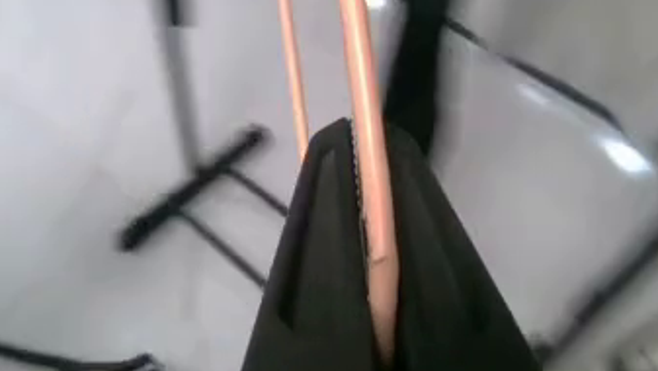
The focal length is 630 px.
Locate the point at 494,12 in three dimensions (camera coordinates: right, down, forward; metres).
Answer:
(0.399, -0.416, 1.514)

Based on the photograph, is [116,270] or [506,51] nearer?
[116,270]

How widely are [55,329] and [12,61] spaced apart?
0.707 m

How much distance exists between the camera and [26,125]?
138.5 cm

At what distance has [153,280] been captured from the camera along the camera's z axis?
4.006ft

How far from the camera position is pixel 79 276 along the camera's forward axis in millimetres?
1211

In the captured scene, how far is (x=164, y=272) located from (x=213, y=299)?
0.113 meters

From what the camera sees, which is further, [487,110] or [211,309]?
[487,110]

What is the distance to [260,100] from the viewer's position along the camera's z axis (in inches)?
58.56

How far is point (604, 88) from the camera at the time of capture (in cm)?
150.8

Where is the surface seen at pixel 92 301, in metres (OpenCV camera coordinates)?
(-0.446, 0.219, 1.187)

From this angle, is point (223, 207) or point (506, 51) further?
point (506, 51)

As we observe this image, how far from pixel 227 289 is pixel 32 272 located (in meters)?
0.378

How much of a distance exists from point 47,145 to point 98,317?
430 millimetres

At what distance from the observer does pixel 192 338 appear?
1168 mm

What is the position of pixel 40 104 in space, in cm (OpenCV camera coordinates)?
(-66.6, -18.7, 142.3)

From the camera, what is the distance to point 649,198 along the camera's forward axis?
1.430 metres

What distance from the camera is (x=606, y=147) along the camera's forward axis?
1.504 m

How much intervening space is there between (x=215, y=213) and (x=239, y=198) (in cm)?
6.0

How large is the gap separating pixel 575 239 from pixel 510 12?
1.791 ft

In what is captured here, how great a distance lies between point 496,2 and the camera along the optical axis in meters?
1.495
